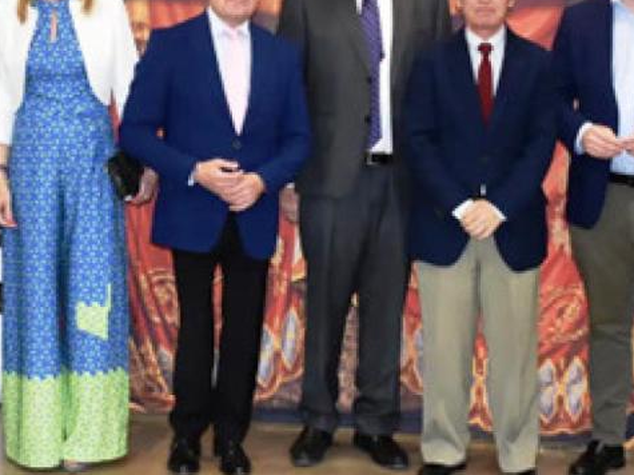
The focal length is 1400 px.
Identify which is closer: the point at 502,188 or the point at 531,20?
the point at 502,188

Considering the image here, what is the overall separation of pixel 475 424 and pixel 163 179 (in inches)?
59.9

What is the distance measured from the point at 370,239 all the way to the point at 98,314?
884 mm

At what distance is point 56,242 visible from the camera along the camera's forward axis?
4.25 metres

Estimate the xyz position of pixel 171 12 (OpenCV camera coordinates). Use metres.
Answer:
(-0.53, -0.82, 5.05)

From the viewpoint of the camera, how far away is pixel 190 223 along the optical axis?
4184mm

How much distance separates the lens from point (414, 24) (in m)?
4.42

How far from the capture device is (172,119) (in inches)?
167

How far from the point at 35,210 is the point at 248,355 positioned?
2.63ft

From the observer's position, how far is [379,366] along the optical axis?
4.52 meters

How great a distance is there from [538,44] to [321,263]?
98 cm

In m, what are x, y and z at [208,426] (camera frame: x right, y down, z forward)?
(-0.35, 0.62, 4.59)

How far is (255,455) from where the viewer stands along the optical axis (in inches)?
183

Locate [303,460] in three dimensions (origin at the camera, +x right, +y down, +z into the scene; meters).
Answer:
(-0.04, 0.71, 4.51)

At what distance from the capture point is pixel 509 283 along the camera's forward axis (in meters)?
4.22

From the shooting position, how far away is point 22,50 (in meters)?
4.20

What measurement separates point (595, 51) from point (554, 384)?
1.30 meters

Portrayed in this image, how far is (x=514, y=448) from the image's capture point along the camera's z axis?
4302 mm

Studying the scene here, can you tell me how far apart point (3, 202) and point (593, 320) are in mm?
1858
